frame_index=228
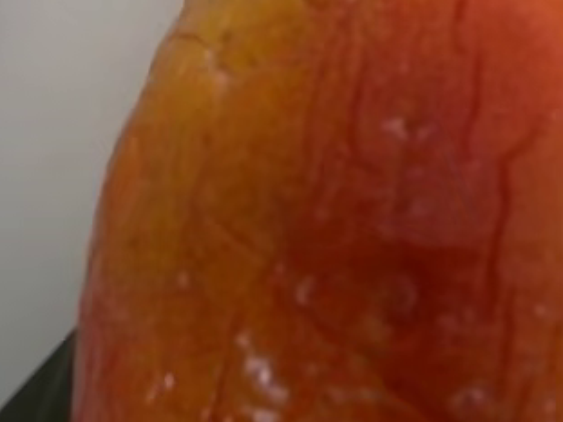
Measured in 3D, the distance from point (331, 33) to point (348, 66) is 0.003 metres.
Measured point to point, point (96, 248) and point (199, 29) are 0.021 metres apart.
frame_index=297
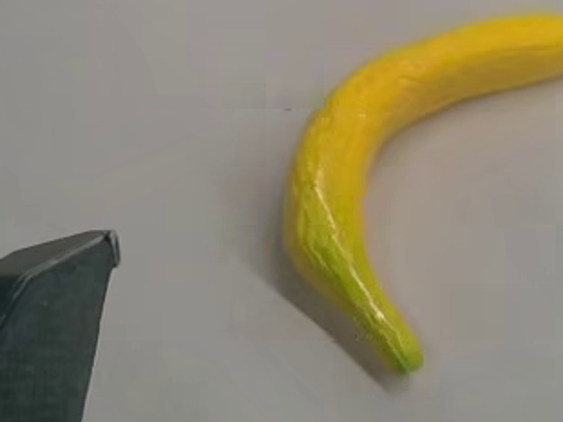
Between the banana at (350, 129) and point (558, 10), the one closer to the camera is the banana at (350, 129).
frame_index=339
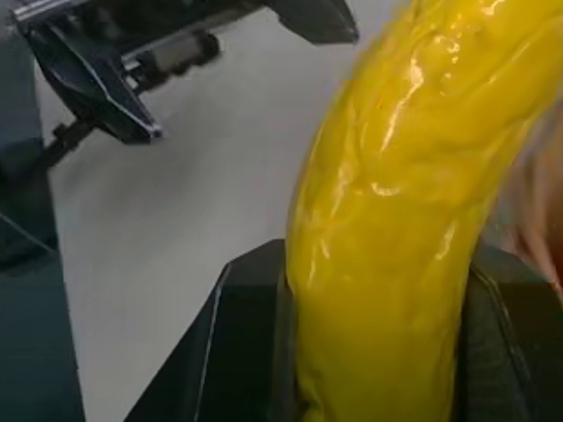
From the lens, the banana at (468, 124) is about 0.072 metres away.
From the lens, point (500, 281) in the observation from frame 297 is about 0.223 metres away.
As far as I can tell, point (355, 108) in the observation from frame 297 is 0.221 metres from the camera.
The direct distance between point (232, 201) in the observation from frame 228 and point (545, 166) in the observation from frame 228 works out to 0.024 metres.
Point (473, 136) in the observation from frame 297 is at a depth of 0.253 metres.
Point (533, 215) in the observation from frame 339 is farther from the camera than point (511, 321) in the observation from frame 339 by 0.167 metres.
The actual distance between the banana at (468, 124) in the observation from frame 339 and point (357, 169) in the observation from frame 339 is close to 0.012 metres.
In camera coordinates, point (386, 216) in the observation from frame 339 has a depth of 0.072 metres.
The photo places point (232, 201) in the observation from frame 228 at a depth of 0.055 metres.
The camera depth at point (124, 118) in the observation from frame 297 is 0.255 metres.
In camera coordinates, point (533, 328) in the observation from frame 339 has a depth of 0.070 metres.
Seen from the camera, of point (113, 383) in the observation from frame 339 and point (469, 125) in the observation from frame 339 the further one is point (113, 383) in the observation from frame 339.
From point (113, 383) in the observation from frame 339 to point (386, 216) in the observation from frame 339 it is 0.296 metres.
